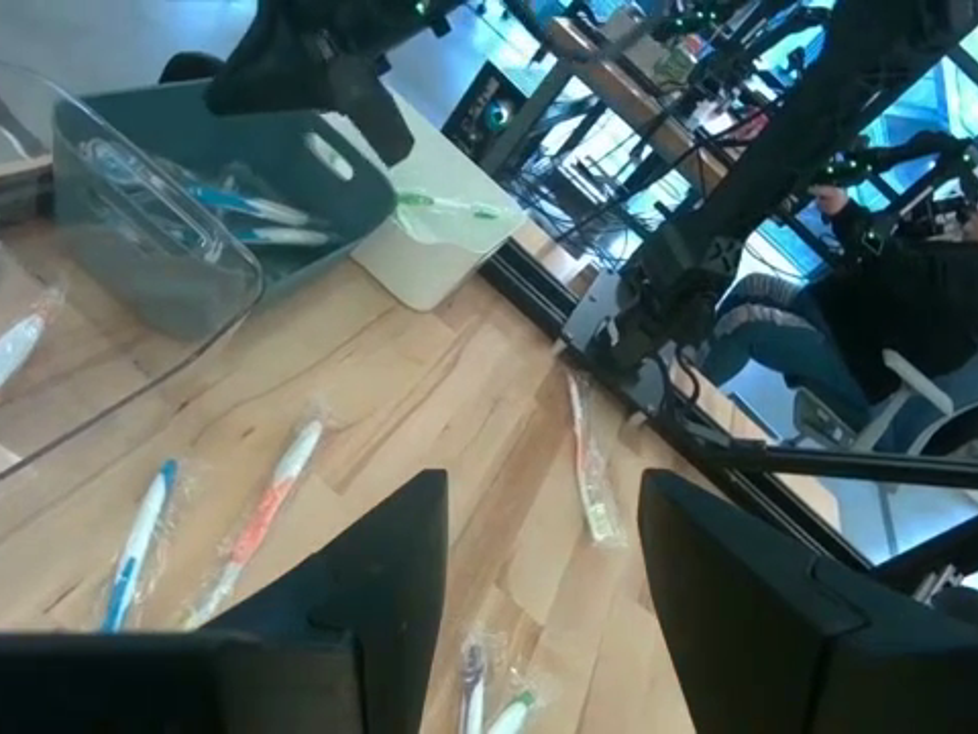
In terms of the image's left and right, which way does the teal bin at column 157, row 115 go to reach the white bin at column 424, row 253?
right
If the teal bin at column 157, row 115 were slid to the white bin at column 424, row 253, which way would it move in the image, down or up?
down
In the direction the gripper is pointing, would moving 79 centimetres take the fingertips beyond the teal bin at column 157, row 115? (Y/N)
Y
